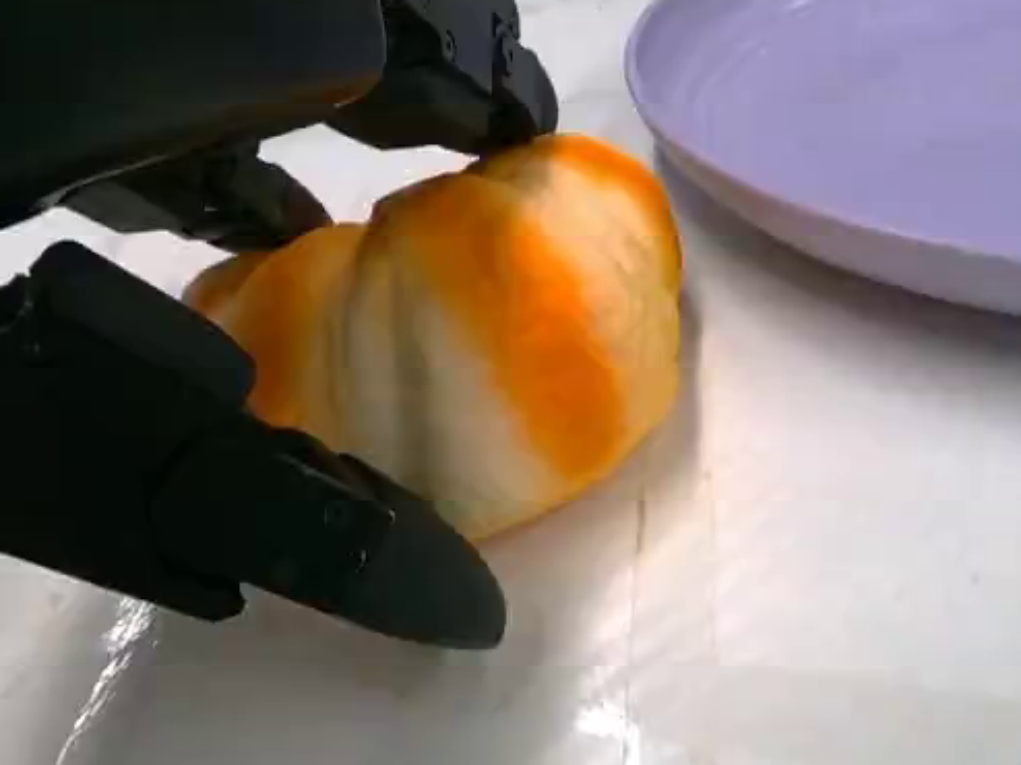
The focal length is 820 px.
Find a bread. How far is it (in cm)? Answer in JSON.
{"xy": [474, 342], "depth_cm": 12.6}
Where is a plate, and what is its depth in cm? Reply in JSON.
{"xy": [840, 75], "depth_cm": 22.3}
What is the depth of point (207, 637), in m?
0.144
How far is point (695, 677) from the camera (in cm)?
11.6
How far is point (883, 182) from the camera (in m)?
0.187
